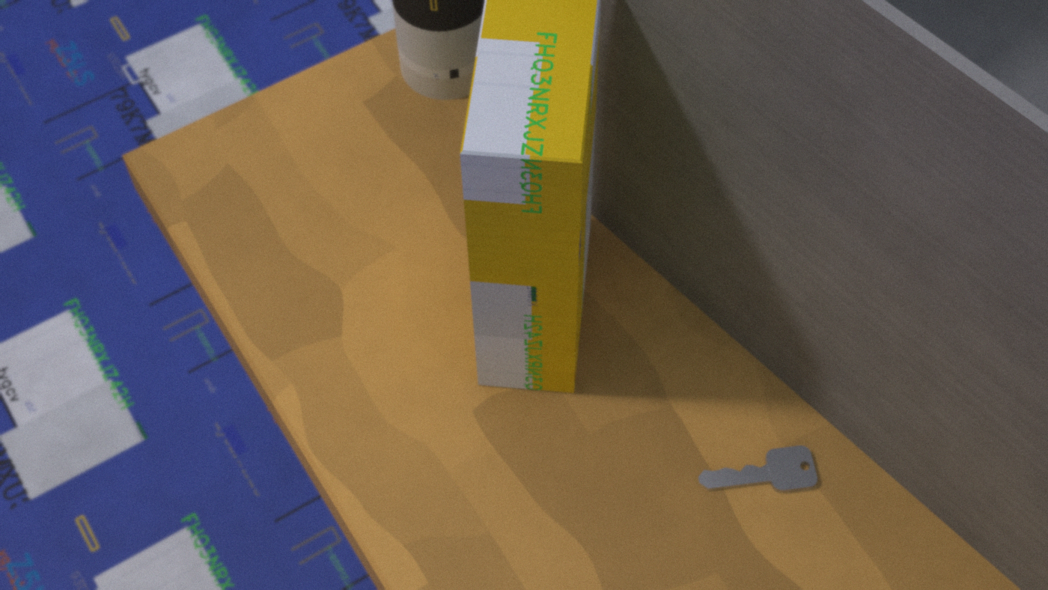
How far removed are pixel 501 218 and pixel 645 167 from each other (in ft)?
0.348

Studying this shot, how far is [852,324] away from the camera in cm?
54.3

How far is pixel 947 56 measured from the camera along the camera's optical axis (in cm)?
41.9

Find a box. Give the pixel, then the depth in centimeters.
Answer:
(530,187), 49.2 centimeters

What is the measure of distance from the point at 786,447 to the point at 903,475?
1.85 inches

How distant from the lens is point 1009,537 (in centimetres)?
54.8

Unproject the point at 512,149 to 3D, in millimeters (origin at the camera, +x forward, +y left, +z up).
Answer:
(480, 4, 48)

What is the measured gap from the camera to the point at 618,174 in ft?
2.023

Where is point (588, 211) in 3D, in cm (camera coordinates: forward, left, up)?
(59.5, -2.6, 3.4)

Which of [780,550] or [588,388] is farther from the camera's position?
[588,388]

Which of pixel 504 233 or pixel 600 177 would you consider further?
pixel 600 177

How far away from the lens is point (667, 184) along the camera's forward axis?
0.589 meters

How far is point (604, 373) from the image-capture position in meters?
0.617

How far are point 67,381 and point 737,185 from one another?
0.984m

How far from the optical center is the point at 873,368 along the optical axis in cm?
55.1

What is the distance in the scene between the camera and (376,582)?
0.586 meters

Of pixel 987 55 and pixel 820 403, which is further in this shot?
pixel 987 55

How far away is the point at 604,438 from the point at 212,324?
87.7 cm
